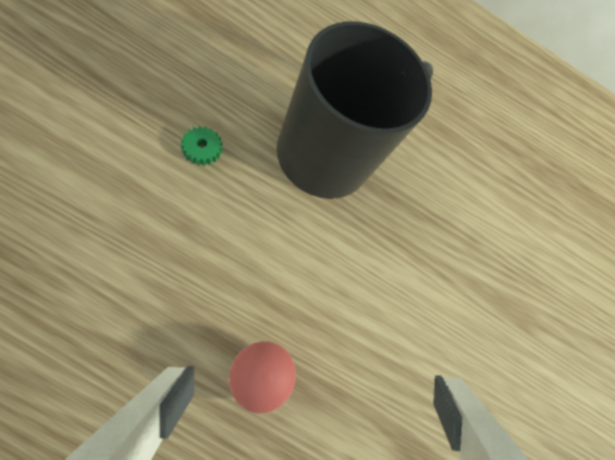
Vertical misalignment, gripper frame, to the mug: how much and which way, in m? up 0.124 m
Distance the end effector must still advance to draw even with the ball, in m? about 0.091 m
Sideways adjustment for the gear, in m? left 0.095 m
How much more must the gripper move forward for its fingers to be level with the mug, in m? about 0.200 m
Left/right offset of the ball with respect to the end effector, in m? left 0.034 m
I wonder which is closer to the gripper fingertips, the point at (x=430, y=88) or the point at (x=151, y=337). the point at (x=151, y=337)
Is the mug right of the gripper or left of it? right
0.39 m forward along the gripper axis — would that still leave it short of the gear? no
